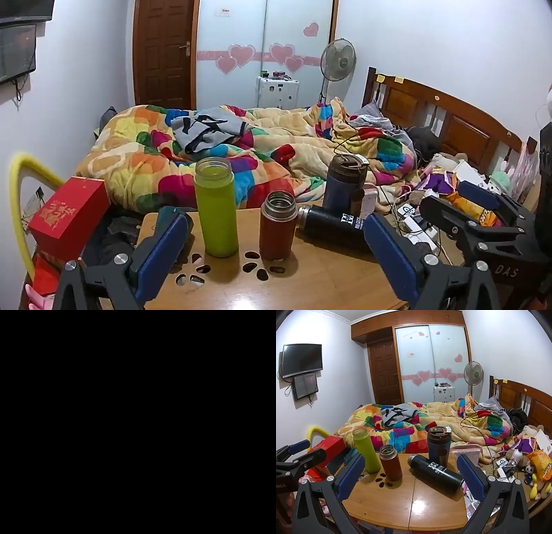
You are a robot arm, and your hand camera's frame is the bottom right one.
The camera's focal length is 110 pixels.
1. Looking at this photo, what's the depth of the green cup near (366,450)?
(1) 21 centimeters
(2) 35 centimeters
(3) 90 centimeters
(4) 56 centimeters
(2) 35 centimeters
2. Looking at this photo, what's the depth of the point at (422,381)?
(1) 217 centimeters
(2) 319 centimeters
(1) 217 centimeters
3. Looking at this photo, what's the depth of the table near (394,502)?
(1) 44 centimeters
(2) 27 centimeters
(2) 27 centimeters
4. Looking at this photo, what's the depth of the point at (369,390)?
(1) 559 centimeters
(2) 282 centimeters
(2) 282 centimeters
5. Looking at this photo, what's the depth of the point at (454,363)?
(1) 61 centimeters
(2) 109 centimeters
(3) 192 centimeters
(3) 192 centimeters
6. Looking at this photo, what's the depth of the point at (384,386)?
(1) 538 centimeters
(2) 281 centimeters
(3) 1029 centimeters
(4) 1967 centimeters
(2) 281 centimeters
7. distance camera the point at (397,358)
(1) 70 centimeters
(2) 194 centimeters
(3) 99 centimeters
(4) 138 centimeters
(2) 194 centimeters
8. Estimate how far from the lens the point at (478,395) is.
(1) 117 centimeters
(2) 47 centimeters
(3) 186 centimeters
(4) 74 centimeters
(3) 186 centimeters
